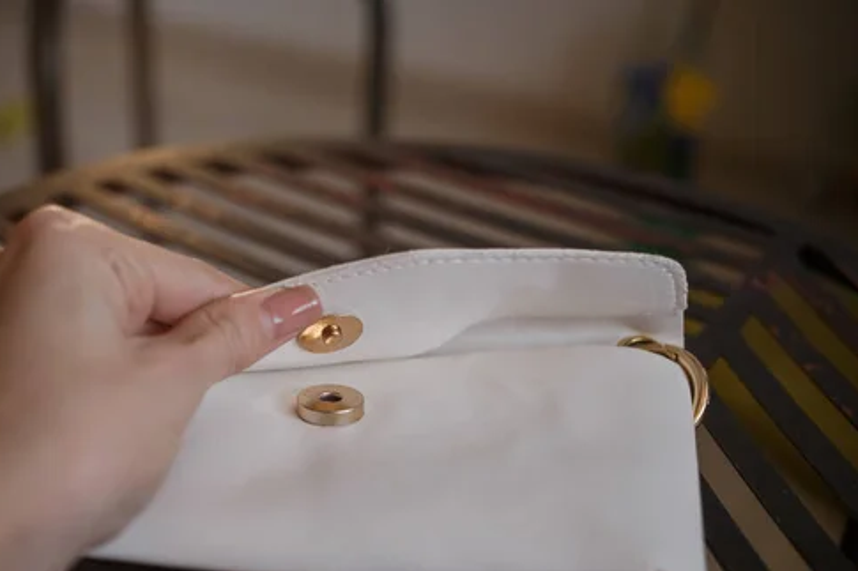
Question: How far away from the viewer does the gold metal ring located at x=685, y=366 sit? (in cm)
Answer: 53.3

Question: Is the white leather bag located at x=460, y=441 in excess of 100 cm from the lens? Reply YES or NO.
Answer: NO

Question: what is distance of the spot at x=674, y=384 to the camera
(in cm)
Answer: 51.9

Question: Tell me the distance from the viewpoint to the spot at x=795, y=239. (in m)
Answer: 0.661

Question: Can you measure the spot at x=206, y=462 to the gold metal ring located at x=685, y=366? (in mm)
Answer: 148

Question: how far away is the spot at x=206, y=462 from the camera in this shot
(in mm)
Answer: 492

